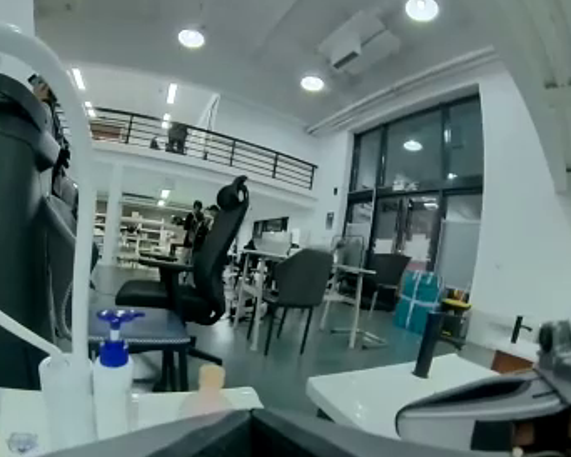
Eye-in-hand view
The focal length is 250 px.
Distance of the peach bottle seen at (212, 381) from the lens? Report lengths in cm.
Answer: 23.2
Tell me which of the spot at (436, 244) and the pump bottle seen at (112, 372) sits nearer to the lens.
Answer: pump bottle seen at (112, 372)
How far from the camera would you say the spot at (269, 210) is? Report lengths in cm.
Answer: 699.2
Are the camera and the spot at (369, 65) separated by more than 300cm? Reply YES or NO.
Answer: YES
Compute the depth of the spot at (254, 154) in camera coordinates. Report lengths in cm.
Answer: 614.0
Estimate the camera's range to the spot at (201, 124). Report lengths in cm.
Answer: 572.0
